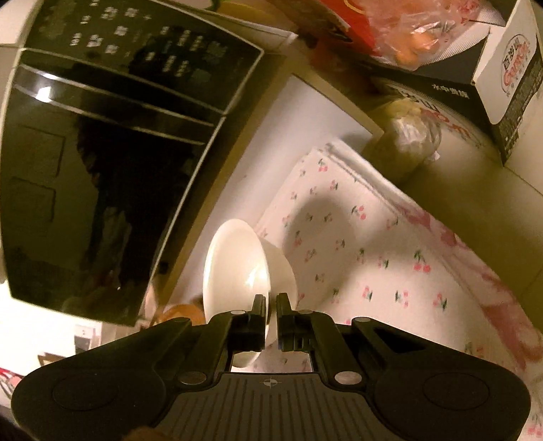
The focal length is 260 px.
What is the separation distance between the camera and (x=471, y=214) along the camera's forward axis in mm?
389

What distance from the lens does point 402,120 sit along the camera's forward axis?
1.441 feet

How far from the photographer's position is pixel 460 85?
24.2 centimetres

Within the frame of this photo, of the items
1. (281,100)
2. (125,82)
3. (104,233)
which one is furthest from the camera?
(281,100)

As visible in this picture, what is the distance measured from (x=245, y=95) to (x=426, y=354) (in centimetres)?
31.5

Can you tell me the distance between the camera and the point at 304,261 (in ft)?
0.91

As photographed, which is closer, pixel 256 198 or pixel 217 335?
pixel 217 335

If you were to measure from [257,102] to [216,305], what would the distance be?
22.8 cm

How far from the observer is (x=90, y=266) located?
0.28 m

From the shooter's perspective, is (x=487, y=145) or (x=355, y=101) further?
(x=355, y=101)

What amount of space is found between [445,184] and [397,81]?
0.730 feet

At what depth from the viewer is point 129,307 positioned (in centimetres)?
34.6

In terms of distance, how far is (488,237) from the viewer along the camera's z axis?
0.35 meters

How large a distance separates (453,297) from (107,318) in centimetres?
44.7

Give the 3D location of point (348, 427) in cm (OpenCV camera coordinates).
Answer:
(1.6, 4.1, 3.9)

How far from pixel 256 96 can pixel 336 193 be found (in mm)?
149

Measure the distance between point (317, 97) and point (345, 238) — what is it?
7.36 inches

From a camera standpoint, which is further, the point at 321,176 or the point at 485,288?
the point at 321,176

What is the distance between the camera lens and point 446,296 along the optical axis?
0.477 ft

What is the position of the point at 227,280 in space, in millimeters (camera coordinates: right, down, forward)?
(-34, 46, 199)

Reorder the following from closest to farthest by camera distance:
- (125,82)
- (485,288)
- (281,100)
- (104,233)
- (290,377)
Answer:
(290,377), (485,288), (125,82), (104,233), (281,100)

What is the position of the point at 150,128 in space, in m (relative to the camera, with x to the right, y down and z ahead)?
(-0.107, -0.083, 0.210)

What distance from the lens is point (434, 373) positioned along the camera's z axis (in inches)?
1.97
